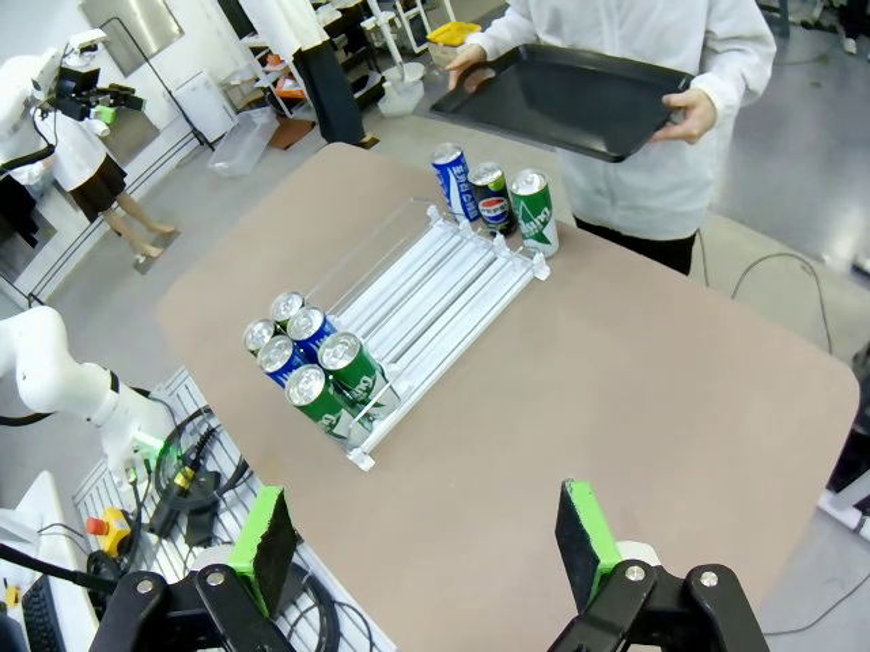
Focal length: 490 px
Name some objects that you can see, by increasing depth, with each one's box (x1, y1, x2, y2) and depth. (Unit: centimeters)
1. green soda can: [285, 364, 368, 447], 52.9 cm
2. green soda can: [318, 333, 401, 418], 54.0 cm
3. blue soda can: [257, 336, 309, 387], 57.2 cm
4. blue soda can: [287, 307, 337, 361], 58.3 cm
5. green soda can: [510, 170, 559, 258], 61.9 cm
6. black soda can: [469, 162, 518, 236], 67.8 cm
7. blue soda can: [431, 143, 480, 221], 71.8 cm
8. white can rack: [306, 200, 549, 470], 74.6 cm
9. clear plastic bin: [427, 22, 481, 68], 286.1 cm
10. clear plastic bin: [208, 107, 279, 177], 297.6 cm

